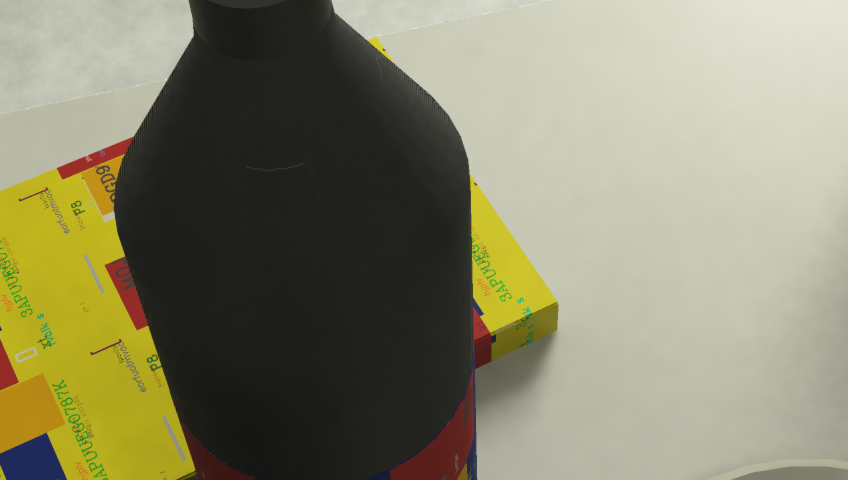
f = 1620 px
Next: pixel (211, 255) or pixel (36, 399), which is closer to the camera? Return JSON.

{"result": "pixel (211, 255)"}

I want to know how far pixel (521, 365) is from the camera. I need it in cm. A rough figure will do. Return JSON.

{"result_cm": 64}

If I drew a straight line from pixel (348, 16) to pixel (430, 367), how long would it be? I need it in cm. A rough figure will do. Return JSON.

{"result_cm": 132}

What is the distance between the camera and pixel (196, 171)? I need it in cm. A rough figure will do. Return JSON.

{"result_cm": 36}

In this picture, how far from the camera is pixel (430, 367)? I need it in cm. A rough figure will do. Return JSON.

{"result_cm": 41}

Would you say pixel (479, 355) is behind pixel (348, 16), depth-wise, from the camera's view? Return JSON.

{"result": false}

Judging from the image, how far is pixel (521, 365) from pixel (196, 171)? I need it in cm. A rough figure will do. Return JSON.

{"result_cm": 30}

